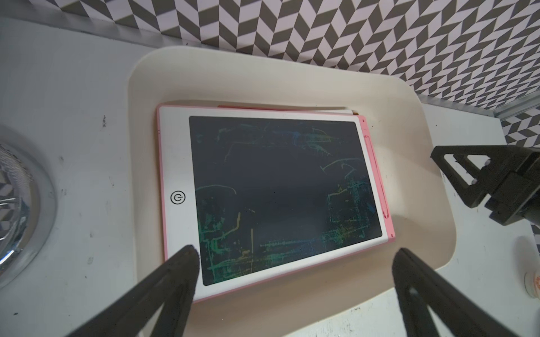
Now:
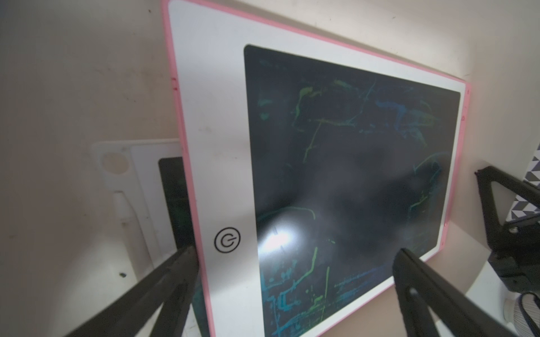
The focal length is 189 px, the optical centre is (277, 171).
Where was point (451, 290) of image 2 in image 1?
on the gripper
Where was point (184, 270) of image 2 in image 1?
on the gripper
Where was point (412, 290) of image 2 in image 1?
on the gripper
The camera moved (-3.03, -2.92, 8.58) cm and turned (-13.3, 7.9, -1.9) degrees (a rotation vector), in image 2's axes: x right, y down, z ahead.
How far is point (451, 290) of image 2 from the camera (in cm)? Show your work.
In image 1: it moves with the camera, so can't triangulate
Depth by eye ≈ 6.6 cm
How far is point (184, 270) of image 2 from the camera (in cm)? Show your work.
In image 1: it moves with the camera, so can't triangulate
Depth by eye ≈ 8.4 cm
